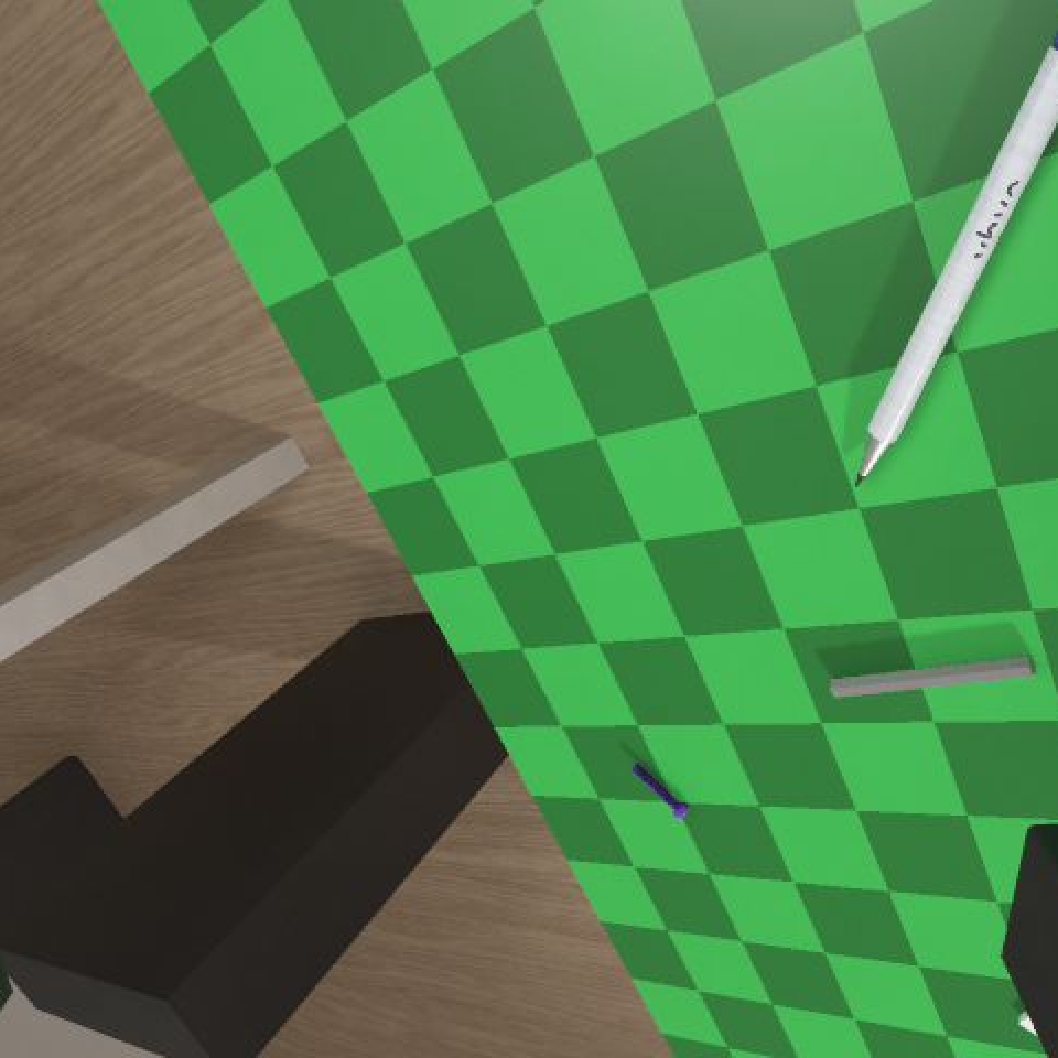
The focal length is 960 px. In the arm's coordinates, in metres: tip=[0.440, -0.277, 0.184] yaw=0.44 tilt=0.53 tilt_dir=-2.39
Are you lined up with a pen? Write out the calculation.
Pen: pixel (988, 217)
Spot straight below the gripper: (951, 284)
Offset right in the image ≈ 0.005 m
Offset up in the image ≈ 0.017 m
Image right, in the arm's axes = (cos(yaw), sin(yaw)) = (cos(0.44), sin(0.44)) = (0.905, 0.426)
Image up, in the arm's axes = (-sin(yaw), cos(yaw)) = (-0.426, 0.905)
Move = offset right × image right + offset up × image up = 0.005 × (0.905, 0.426) + 0.017 × (-0.426, 0.905) = (-0.003, 0.018) m
New position = tip + move = (0.440, -0.277) + (-0.003, 0.018) = (0.437, -0.259) m
Length of the move = √((-0.003)² + 0.018²) = 0.018 m
Lined up (within 0.02 m)? 0.018 < 0.02, so yes
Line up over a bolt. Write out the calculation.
Bolt: pixel (660, 792)
Spot straight below the gripper: (951, 284)
Offset right in the image ≈ -0.076 m
Offset up in the image ≈ -0.220 m
Image right, in the arm's axes = (cos(yaw), sin(yaw)) = (cos(0.44), sin(0.44)) = (0.905, 0.426)
Image up, in the arm's axes = (-sin(yaw), cos(yaw)) = (-0.426, 0.905)
Move = offset right × image right + offset up × image up = -0.076 × (0.905, 0.426) + (-0.220) × (-0.426, 0.905) = (0.025, -0.231) m
New position = tip + move = (0.440, -0.277) + (0.025, -0.231) = (0.465, -0.508) m
Length of the move = √(0.025² + (-0.231)²) = 0.232 m
Lined up before moving (within 0.02 m)? 0.232 ≥ 0.02, so no
